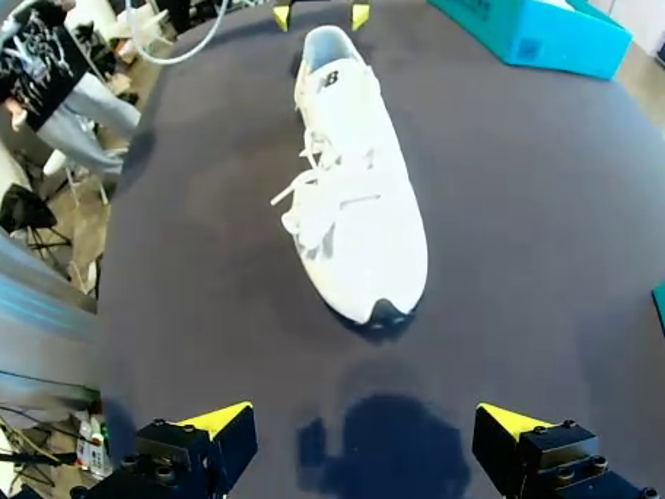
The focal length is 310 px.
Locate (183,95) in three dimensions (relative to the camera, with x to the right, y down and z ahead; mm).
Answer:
(-277, -290, 466)

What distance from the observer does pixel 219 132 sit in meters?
0.385

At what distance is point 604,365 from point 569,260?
0.111 m

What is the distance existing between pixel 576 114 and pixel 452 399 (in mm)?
450

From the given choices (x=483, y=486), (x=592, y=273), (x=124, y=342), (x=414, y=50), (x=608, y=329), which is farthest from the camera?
(x=414, y=50)

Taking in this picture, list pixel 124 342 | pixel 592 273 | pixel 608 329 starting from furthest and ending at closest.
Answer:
pixel 124 342, pixel 592 273, pixel 608 329

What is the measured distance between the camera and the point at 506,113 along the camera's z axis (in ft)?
1.091

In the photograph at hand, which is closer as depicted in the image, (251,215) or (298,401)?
(298,401)

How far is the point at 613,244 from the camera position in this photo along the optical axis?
23.5cm

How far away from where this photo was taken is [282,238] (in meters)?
0.290

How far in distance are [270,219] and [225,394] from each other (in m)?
0.170

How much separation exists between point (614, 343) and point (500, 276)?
0.475 ft

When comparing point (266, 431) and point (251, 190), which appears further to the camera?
point (251, 190)

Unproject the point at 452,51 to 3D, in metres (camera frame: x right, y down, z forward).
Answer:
(0.186, -0.345, 0.413)

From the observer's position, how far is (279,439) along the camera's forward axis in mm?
211

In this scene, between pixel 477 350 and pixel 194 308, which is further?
pixel 194 308

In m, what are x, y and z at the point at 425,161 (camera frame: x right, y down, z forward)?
(0.095, -0.096, 0.308)

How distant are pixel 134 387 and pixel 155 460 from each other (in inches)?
10.27

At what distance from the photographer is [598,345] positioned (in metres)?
0.196

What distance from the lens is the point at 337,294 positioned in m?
0.208

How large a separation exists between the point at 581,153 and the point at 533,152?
0.279 feet

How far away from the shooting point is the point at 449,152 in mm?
310

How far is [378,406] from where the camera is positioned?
0.212 metres
